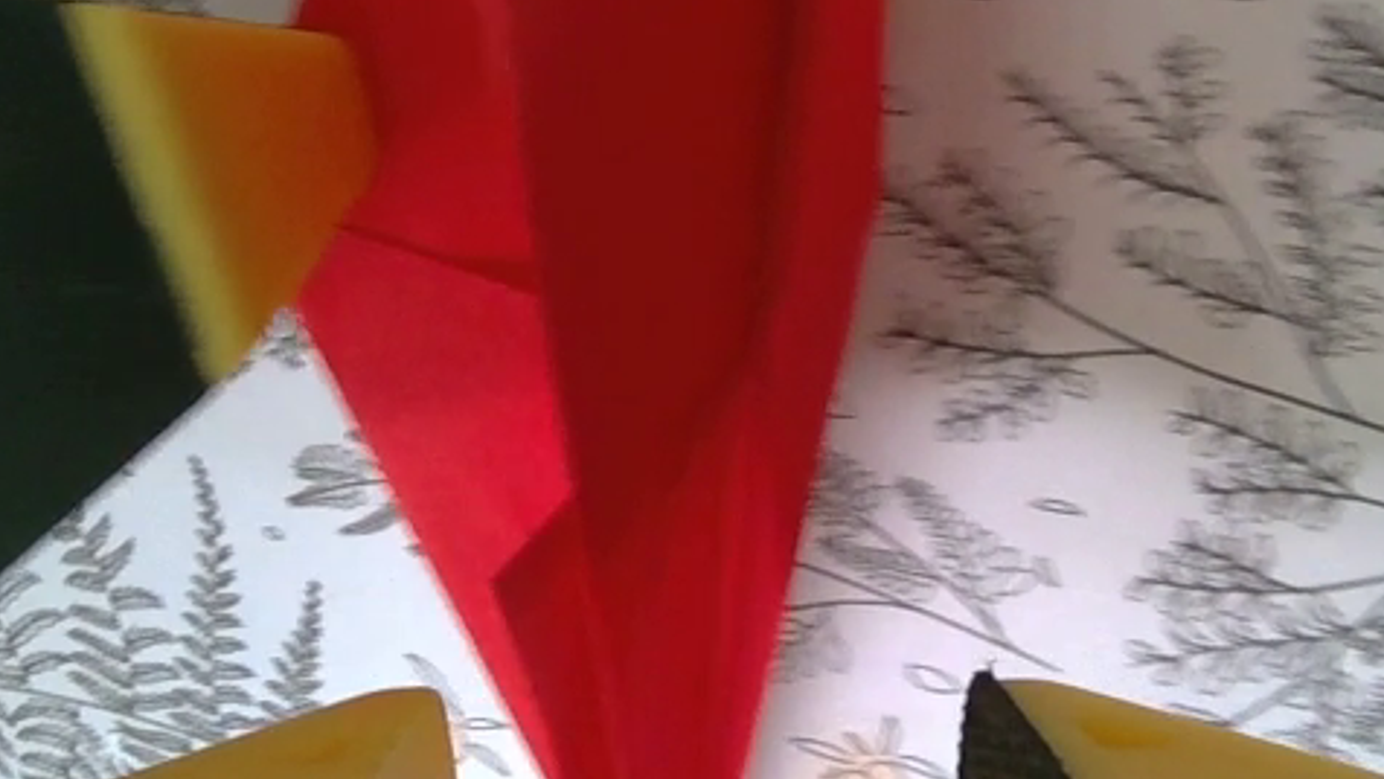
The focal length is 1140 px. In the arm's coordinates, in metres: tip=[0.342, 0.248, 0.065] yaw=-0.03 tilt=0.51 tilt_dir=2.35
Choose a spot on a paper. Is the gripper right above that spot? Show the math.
Paper: at (972, 547)
Going straight down, the gripper lands at: (865, 547)
Offset right in the image ≈ 0.014 m
Offset up in the image ≈ 0.001 m
Image right, in the arm's axes = (cos(yaw), sin(yaw)) = (cos(-0.03), sin(-0.03)) = (1.000, -0.030)
Image up, in the arm's axes = (-sin(yaw), cos(yaw)) = (0.030, 1.000)
Move = offset right * image right + offset up * image up = 0.014 * (1.000, -0.030) + 0.001 * (0.030, 1.000) = (0.014, 0.001) m
New position = tip + move = (0.342, 0.248) + (0.014, 0.001) = (0.356, 0.249) m
Length of the move = sqrt(0.014^2 + 0.001^2) = 0.014 m
Lined up (within 0.02 m)? 0.014 < 0.02, so yes
